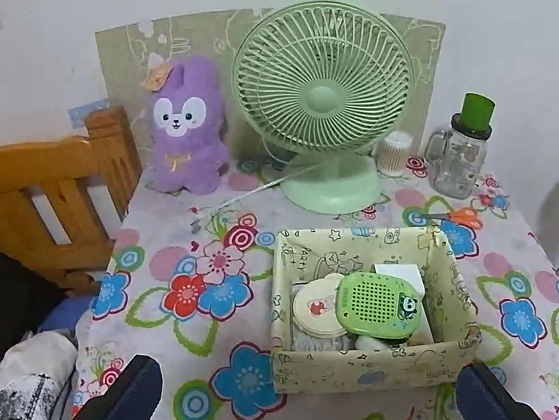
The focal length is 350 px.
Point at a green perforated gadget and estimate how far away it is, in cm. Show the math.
Position in the image: (378, 306)
Edges: (336, 300), (420, 311)
Size in the image = sqrt((420 - 336)^2 + (311 - 300)^2) = 85 px
Real size: about 9.3 cm
Depth = focal length * real size / size in the image = 350 * 9.3 / 85 = 38.3 cm
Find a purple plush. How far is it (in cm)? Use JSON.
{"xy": [186, 113], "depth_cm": 49.9}
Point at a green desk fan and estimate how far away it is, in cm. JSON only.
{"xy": [323, 76], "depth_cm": 34.9}
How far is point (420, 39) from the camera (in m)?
0.511
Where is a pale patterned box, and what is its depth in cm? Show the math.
Position in the image: (304, 253)
Edges: (371, 227), (378, 388)
Size in the image = sqrt((378 - 371)^2 + (388 - 227)^2) = 161 px
Real size: about 17.6 cm
Depth = focal length * real size / size in the image = 350 * 17.6 / 161 = 38.3 cm
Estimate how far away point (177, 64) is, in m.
0.488
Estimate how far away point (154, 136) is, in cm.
52.0
